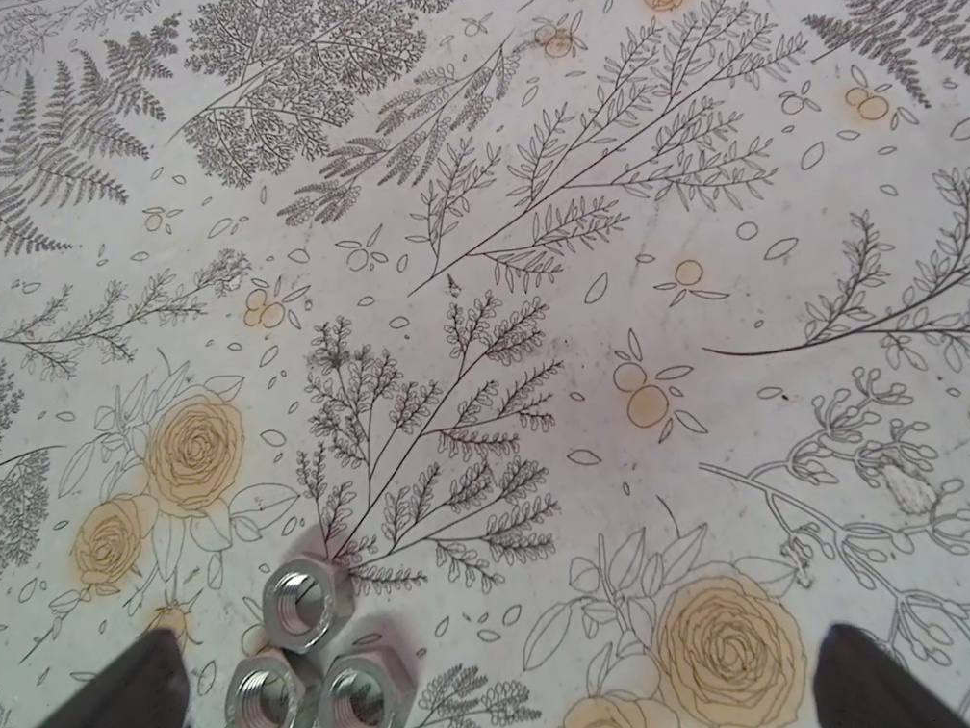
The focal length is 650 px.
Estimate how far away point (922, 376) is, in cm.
18.5
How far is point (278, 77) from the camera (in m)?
0.276
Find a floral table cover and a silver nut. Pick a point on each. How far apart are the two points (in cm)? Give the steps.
Floral table cover: at (662, 190), depth ≈ 22.1 cm
Silver nut: at (310, 604), depth ≈ 20.1 cm
Gap in the image plane ≈ 16.8 cm
Depth gap = 22.1 − 20.1 = 2.0 cm
Straight-line distance = √(gap in the image plane² + depth gap²) = √(16.8² + 2.0²) = 16.9 cm
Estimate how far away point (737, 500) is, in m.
0.187
